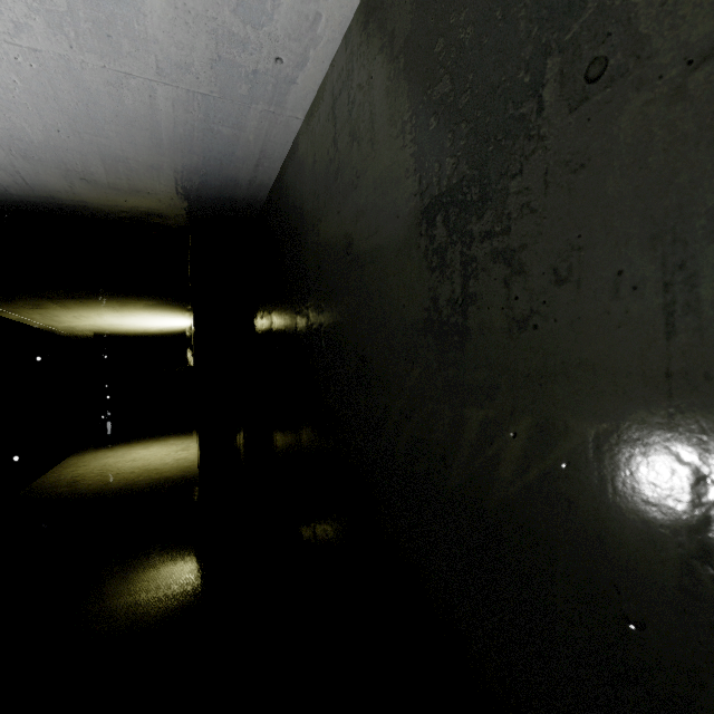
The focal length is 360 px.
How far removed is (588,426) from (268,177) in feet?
8.96

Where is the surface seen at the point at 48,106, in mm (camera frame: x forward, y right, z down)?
(1873, -1618, -1314)

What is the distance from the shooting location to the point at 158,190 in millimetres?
2777

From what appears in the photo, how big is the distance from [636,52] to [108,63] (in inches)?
82.3

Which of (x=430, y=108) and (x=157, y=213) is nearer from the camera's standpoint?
(x=430, y=108)

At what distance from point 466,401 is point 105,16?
2.02 metres

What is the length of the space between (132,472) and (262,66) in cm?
841

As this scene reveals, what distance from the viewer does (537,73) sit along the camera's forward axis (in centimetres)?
74

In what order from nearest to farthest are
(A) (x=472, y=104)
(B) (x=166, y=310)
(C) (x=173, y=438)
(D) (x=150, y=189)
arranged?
1. (A) (x=472, y=104)
2. (D) (x=150, y=189)
3. (B) (x=166, y=310)
4. (C) (x=173, y=438)

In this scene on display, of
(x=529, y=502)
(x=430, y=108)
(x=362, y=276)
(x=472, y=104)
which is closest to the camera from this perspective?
(x=529, y=502)

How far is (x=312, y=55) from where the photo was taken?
65.1 inches

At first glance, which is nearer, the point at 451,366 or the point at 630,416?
the point at 630,416

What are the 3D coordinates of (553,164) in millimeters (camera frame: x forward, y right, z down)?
(714, 394, -385)

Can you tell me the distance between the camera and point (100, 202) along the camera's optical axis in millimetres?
2920

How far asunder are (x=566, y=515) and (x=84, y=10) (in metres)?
2.34

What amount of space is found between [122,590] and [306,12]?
15.2 ft

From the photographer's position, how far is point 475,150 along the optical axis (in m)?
0.90

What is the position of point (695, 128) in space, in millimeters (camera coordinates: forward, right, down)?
(520, 493, -332)

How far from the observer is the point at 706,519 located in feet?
1.72

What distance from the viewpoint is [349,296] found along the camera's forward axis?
5.21 ft

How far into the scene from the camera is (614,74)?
0.61 m

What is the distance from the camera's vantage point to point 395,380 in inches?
50.3

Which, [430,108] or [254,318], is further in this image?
[254,318]
